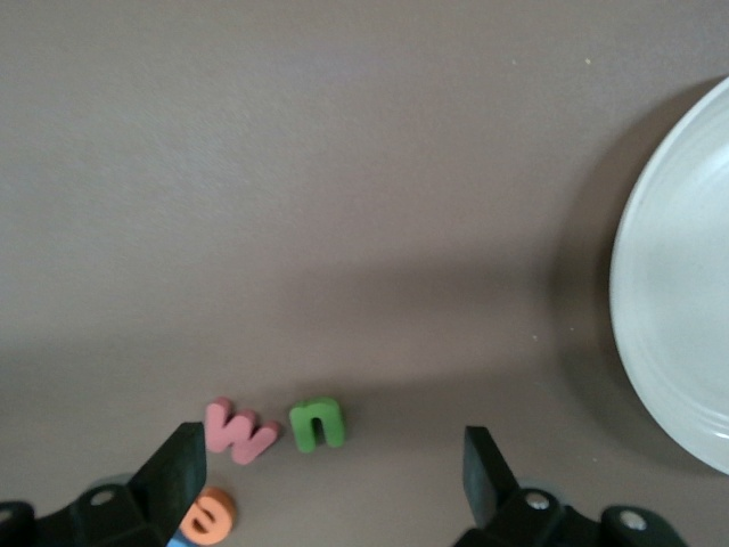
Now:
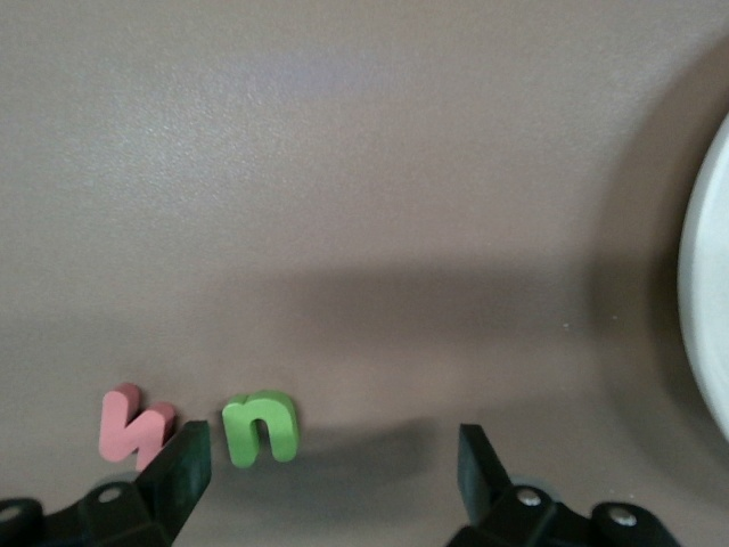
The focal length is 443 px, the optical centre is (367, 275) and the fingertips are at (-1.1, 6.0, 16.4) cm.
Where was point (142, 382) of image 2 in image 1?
[232, 395]
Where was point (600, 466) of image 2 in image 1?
[571, 439]
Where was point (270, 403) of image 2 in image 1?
[323, 406]
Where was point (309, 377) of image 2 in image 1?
[348, 375]
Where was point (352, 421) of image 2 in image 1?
[382, 413]
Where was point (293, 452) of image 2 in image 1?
[341, 440]
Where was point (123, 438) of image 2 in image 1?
[222, 435]
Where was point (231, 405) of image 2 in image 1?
[295, 408]
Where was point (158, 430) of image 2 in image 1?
[246, 430]
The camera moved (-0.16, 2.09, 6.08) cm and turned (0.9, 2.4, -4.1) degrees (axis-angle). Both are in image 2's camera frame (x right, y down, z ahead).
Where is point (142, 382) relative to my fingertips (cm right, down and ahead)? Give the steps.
Same point in image 1: (232, 395)
Lens distortion: small
Corrected for the turn = (232, 395) rotated by (-0.9, -2.4, 4.1) degrees = (202, 393)
Parallax in x = 202 - 142 = 60 px
Pixels from centre = 202 - 367 = -165 px
Depth = (focal length × move right - pixels from centre × move ahead) / parallax = (443 × (-0.16) - (-165) × 6.08) / 60 = (-70.88 - (-1003.2)) / 60 = 932.32 / 60 = 15.5 cm
Right of the camera = (x - centre x) × depth / focal length = (142 - 367) × 15.5 / 443 = -7.9 cm
Down from the camera = (y - centre y) × depth / focal length = (382 - 275) × 15.5 / 443 = 3.7 cm
Offset = (right, down, depth) - fingertips = (-7.9, 3.7, 15.5) - (-1.1, 6.0, 16.4) = (-6.8, -2.3, -0.9) cm
Between the fingers? no
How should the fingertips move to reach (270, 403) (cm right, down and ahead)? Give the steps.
Same point in image 1: (323, 406)
Lens distortion: small
Corrected for the turn = (323, 406) rotated by (-0.9, -2.4, 4.1) degrees = (294, 410)
Parallax in x = 294 - 270 = 24 px
Pixels from centre = 294 - 367 = -73 px
Depth = (focal length × move right - pixels from centre × move ahead) / parallax = (443 × (-0.16) - (-73) × 6.08) / 24 = (-70.88 - (-443.84)) / 24 = 372.96 / 24 = 15.5 cm
Right of the camera = (x - centre x) × depth / focal length = (270 - 367) × 15.5 / 443 = -3.4 cm
Down from the camera = (y - centre y) × depth / focal length = (403 - 275) × 15.5 / 443 = 4.5 cm
Offset = (right, down, depth) - fingertips = (-3.4, 4.5, 15.5) - (-1.1, 6.0, 16.4) = (-2.3, -1.5, -0.9) cm
Between the fingers? maybe
